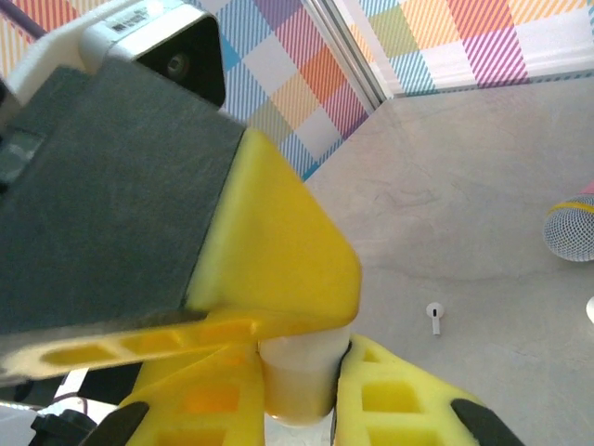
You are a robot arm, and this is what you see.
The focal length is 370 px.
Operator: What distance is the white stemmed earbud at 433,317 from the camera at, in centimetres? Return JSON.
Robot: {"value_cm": 34.7}
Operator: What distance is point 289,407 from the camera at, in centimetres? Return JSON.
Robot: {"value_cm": 8.3}
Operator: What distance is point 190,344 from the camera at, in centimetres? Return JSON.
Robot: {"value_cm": 6.3}
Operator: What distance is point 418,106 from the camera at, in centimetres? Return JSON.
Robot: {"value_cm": 68.3}
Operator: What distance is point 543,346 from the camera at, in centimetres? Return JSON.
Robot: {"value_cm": 28.1}
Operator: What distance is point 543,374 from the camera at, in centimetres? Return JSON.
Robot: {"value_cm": 26.7}
